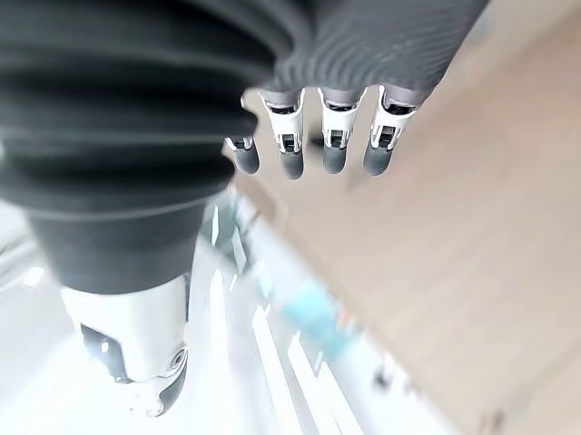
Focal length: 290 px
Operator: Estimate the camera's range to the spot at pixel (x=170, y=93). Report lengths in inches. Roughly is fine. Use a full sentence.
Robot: The camera is separated from the spot at pixel (x=170, y=93) by 2 inches.
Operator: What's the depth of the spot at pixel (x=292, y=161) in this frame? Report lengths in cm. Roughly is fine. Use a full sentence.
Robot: Along the camera's viewing axis, the spot at pixel (x=292, y=161) is 20 centimetres out.
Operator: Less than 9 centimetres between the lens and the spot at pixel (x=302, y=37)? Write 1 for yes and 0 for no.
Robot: 1
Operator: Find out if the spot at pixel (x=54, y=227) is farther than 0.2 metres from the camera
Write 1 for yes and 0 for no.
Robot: 0
